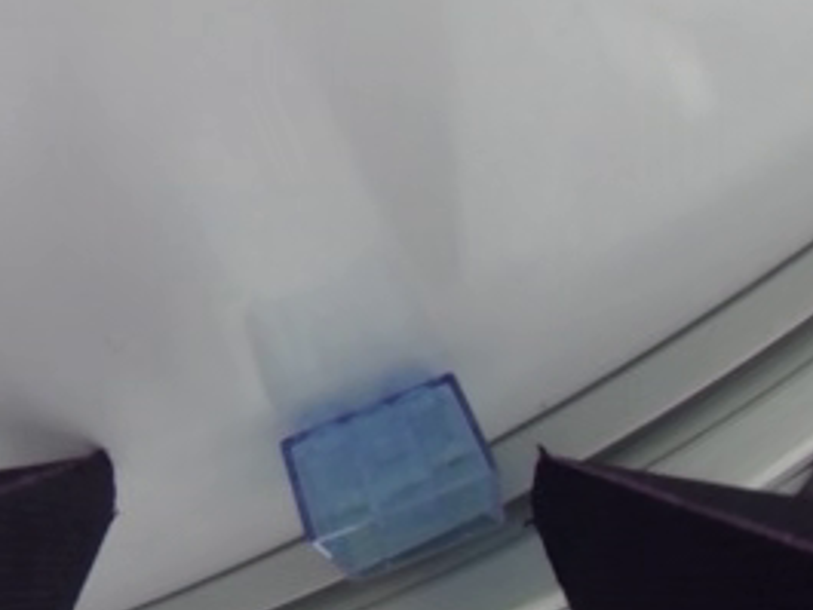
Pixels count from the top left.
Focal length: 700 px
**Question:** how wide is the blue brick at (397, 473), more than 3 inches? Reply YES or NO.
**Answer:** NO

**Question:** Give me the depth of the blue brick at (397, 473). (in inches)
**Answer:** Looks like 4.3 inches.

